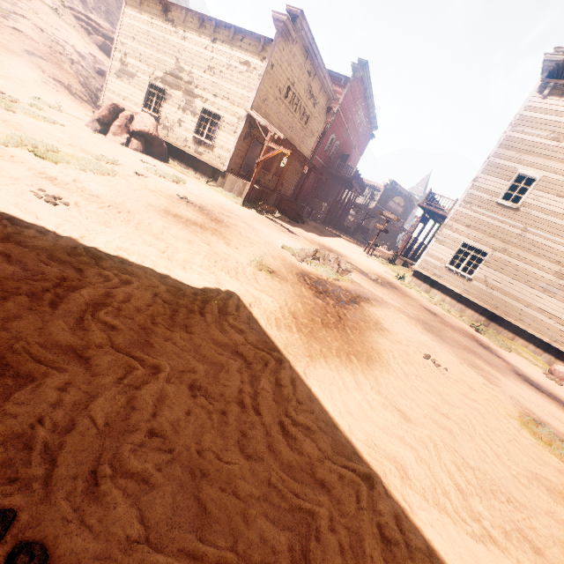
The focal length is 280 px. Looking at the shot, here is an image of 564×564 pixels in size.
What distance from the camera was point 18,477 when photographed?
1.36 metres

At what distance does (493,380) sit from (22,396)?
26.8ft

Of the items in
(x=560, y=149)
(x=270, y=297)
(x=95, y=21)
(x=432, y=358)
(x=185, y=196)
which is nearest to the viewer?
(x=270, y=297)

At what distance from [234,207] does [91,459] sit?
11.4m

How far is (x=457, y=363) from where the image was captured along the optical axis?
247 inches

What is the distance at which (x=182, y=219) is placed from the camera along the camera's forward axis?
6.63 m

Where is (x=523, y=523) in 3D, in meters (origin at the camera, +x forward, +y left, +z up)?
(2.71, -2.33, -2.32)

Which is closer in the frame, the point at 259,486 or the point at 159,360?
the point at 259,486

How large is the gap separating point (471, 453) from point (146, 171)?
11.7 m

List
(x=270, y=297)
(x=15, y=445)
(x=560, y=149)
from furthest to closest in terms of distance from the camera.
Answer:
(x=560, y=149) → (x=270, y=297) → (x=15, y=445)

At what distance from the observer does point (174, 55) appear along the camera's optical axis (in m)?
15.1

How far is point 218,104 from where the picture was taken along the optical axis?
14.6 m

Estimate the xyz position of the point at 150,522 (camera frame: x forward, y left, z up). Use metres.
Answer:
(1.45, 0.68, -1.23)

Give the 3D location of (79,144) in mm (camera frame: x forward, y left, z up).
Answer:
(9203, 6600, 4501)

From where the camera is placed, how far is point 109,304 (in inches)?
109

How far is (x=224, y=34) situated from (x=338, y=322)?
16075mm

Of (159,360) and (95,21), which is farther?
(95,21)

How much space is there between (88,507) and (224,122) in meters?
16.3

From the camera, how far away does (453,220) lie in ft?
50.2

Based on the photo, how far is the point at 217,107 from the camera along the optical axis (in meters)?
14.6

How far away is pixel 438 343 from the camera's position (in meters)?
7.18

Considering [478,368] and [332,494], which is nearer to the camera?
[332,494]

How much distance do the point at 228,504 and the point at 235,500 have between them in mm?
49
